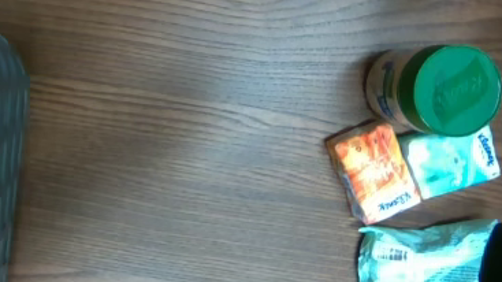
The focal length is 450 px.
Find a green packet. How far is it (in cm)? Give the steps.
Location: (453, 163)
Edges: (410, 168), (493, 147)
Size in the image = sqrt((493 - 410)^2 + (168 - 147)^2) = 86 px
Actual size: about 7.4 cm
Depth = focal length * actual size / size in the image = 450 * 7.4 / 86 = 38.7 cm
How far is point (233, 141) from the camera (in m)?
0.387
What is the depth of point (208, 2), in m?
0.379
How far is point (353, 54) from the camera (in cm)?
38.9
